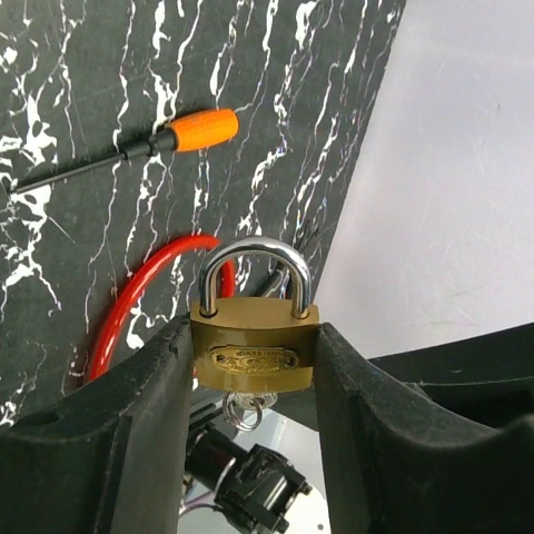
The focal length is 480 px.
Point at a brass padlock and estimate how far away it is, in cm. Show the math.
Pixel: (254, 333)
Endpoints: (190, 315), (318, 315)
Span in pixels = 318 - 190 = 128 px
True span ≈ 3.7 cm
Depth = focal length × true span / span in pixels = 480 × 3.7 / 128 = 13.9 cm
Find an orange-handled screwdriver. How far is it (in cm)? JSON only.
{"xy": [205, 128], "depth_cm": 36.5}
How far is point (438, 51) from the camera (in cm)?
64.0
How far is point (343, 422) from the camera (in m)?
0.09
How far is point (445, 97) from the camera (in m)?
0.64
